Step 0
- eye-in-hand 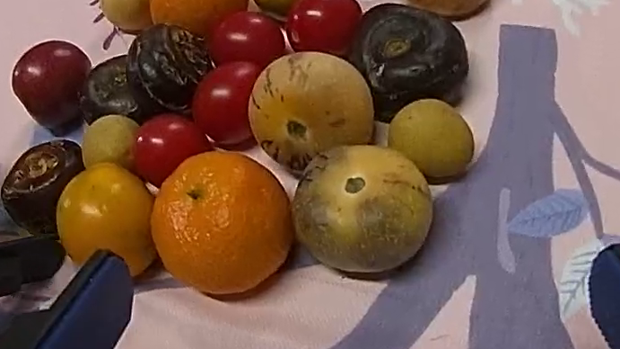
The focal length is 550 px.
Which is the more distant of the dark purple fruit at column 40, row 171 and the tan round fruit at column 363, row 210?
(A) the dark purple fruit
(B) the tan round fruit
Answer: (A)
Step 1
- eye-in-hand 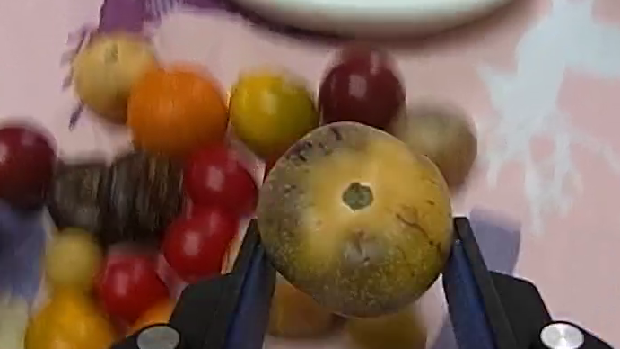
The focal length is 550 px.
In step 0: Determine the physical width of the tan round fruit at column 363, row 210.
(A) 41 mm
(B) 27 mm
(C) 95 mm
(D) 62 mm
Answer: (A)
